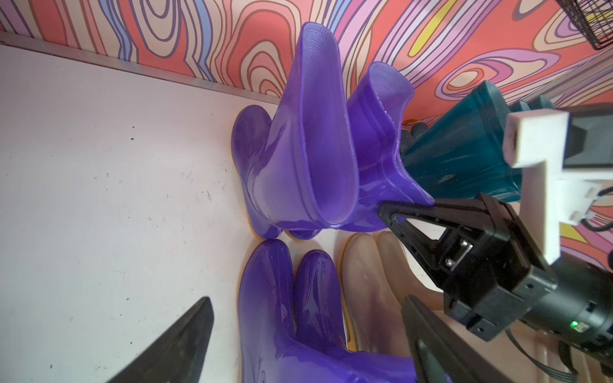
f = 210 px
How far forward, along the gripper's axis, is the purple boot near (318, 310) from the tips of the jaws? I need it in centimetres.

Roughly 15.0 centimetres.

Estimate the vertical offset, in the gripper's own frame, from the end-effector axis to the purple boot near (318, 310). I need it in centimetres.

21.5 centimetres down.

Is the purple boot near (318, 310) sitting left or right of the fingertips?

Right.

